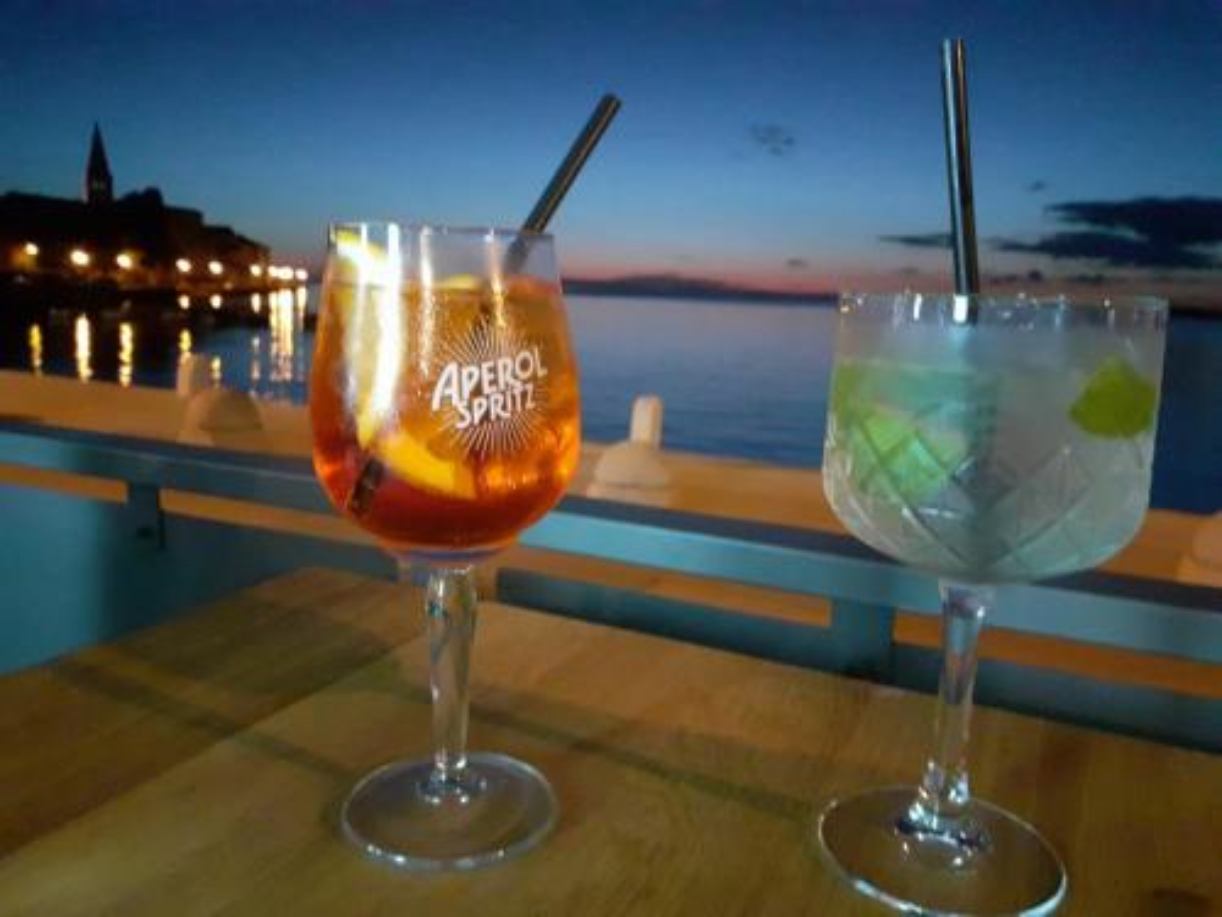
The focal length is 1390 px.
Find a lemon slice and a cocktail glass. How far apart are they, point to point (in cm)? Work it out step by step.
Lemon slice: pixel (424, 465), depth ≈ 43.5 cm
Cocktail glass: pixel (443, 487), depth ≈ 43.7 cm
Difference in the image plane ≈ 0.9 cm
Depth difference = 43.7 - 43.5 = 0.2 cm
Distance = √(difference in the image plane² + depth difference²) = √(0.9² + 0.2²) = 0.9 cm
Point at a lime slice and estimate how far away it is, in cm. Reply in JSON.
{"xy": [905, 426], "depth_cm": 44.3}
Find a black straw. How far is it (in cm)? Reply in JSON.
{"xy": [959, 165], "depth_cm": 47.9}
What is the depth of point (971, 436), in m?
0.43
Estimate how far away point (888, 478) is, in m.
0.45
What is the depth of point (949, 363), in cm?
43.3
